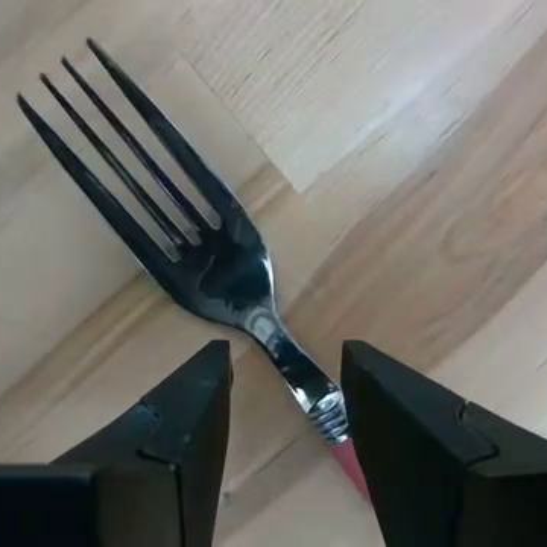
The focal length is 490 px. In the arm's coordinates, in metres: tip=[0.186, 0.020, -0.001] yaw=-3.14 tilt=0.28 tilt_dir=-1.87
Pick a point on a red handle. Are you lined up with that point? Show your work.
Red handle: pixel (344, 461)
Spot straight below the gripper: (285, 352)
Offset right in the picture ≈ 0.016 m
Offset up in the picture ≈ -0.029 m
Picture right, in the arm's axes = (cos(yaw), sin(yaw)) = (cos(-3.14), sin(-3.14)) = (-1.000, -0.002)
Picture up, in the arm's axes = (-sin(yaw), cos(yaw)) = (0.002, -1.000)
Move = offset right × picture right + offset up × picture up = 0.016 × (-1.000, -0.002) + (-0.029) × (0.002, -1.000) = (-0.016, 0.029) m
New position = tip + move = (0.186, 0.020) + (-0.016, 0.029) = (0.170, 0.049) m
Length of the move = √((-0.016)² + 0.029²) = 0.033 m
Lined up (within 0.02 m)? 0.033 ≥ 0.02, so no
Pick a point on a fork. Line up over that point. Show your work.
Fork: pixel (216, 280)
Spot straight below the gripper: (285, 352)
Offset right in the picture ≈ -0.017 m
Offset up in the picture ≈ 0.018 m
Picture right, in the arm's axes = (cos(yaw), sin(yaw)) = (cos(-3.14), sin(-3.14)) = (-1.000, -0.002)
Picture up, in the arm's axes = (-sin(yaw), cos(yaw)) = (0.002, -1.000)
Move = offset right × picture right + offset up × picture up = -0.017 × (-1.000, -0.002) + 0.018 × (0.002, -1.000) = (0.017, -0.018) m
New position = tip + move = (0.186, 0.020) + (0.017, -0.018) = (0.203, 0.002) m
Length of the move = √(0.017² + (-0.018)²) = 0.025 m
Lined up already (within 0.02 m)? 0.025 ≥ 0.02, so no
